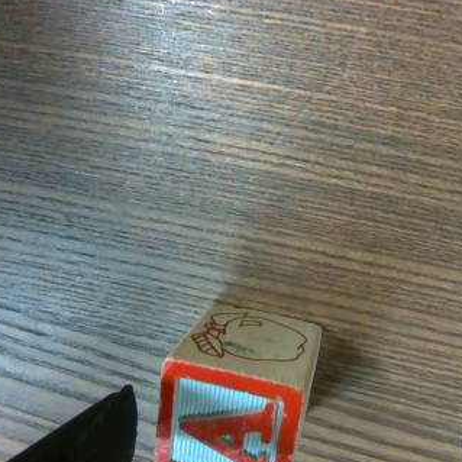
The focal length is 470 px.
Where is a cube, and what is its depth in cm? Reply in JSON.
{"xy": [239, 367], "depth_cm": 9.6}
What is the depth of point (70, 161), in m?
0.12
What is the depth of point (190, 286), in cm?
12.4
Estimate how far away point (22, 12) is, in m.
0.11
